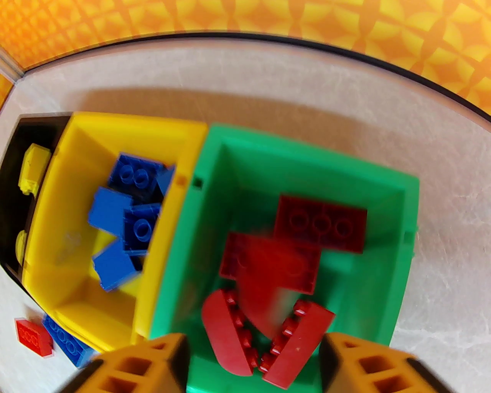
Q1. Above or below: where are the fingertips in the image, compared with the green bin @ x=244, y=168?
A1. below

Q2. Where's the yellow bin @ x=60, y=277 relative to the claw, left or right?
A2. left

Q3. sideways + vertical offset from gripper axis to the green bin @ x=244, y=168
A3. left by 0.4 cm, up by 3.5 cm

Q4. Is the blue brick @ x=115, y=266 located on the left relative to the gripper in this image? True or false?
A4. true

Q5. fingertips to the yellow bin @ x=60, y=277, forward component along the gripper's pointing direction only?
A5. 6.3 cm

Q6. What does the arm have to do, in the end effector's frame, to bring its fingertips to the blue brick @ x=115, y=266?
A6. left by 10.9 cm, down by 4.0 cm, forward by 8.5 cm

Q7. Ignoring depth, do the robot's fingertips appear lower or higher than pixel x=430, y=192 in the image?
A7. lower

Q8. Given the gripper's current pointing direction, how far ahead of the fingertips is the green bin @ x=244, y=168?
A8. 9.4 cm

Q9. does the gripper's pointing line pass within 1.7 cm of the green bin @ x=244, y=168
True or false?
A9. false

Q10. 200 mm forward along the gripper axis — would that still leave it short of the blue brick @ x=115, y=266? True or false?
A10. false

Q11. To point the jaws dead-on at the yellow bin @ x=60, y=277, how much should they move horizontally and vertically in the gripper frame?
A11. left by 15.8 cm, down by 4.0 cm

